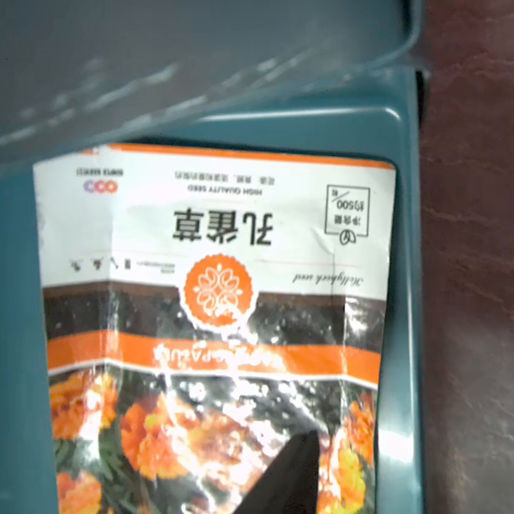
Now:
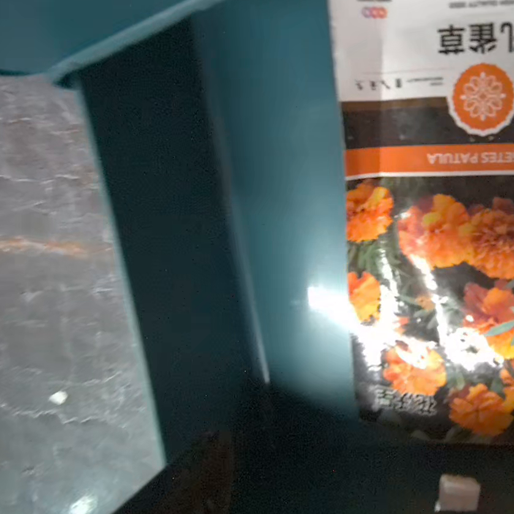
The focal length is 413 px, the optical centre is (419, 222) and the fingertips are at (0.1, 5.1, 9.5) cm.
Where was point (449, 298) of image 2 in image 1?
out of view
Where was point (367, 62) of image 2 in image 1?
[88, 240]
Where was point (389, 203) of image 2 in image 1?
[113, 394]
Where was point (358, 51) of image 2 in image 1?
[76, 228]
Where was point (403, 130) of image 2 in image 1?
[129, 316]
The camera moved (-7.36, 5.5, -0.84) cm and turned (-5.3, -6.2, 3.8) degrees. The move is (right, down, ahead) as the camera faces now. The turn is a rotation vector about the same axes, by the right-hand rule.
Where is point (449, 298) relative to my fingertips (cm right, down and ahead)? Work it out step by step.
Same point in image 1: out of view, so can't triangulate
Depth by eye ≈ 16.5 cm
Right of the camera ≈ 1.2 cm
Down from the camera ≈ 2.8 cm
From the fingertips = (right, down, depth) - fingertips = (1.2, 2.8, 16.5) - (0.1, 5.1, 9.5) = (1.1, -2.3, 7.0) cm
Between the fingers? no
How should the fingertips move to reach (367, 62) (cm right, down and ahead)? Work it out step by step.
Same point in image 1: (88, 240)
Lens distortion: small
With the camera's turn undone = (88, 240) rotated by (5.3, 6.2, -3.8) degrees = (157, 221)
Shift in x = 157 - 367 = -210 px
Pixels from centre = 157 - 419 = -262 px
Depth = (focal length × move right - pixels from centre × move ahead) / shift = (413 × (-7.36) - (-262) × (-0.84)) / (-210) = (-3039.68 - 220.08) / (-210) = -3259.76 / (-210) = 15.5 cm
Right of the camera ≈ -1.9 cm
Down from the camera ≈ -5.6 cm
From the fingertips = (right, down, depth) - fingertips = (-1.9, -5.6, 15.5) - (0.1, 5.1, 9.5) = (-2.0, -10.7, 6.0) cm
Between the fingers? no
